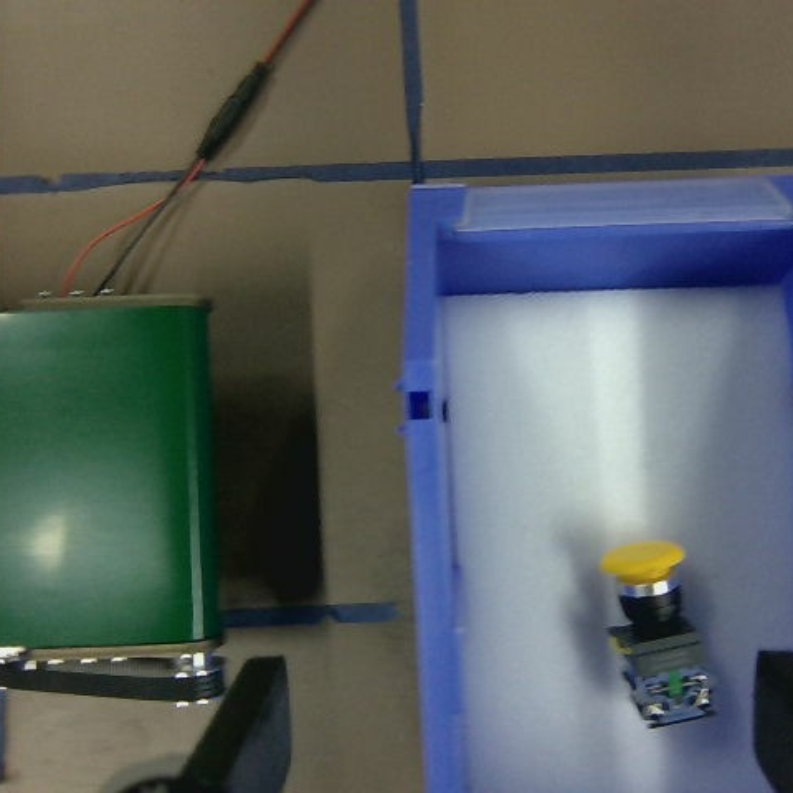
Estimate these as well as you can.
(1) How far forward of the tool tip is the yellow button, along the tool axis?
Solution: 19.1 cm
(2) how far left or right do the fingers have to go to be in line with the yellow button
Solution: Right 7.2 cm
